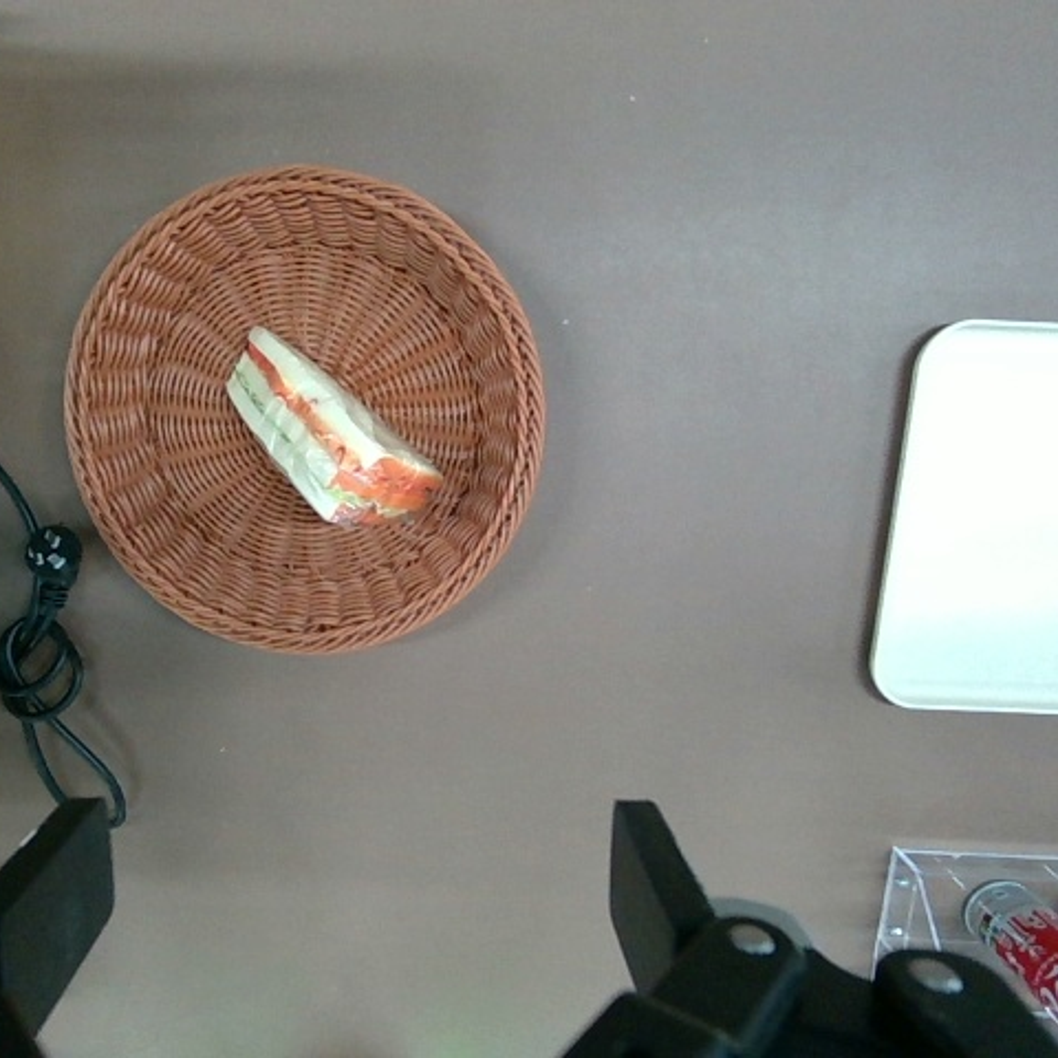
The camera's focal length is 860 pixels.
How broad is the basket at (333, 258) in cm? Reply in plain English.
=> 29.0cm or so.
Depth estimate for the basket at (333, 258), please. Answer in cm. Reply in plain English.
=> Looks like 53.7cm.
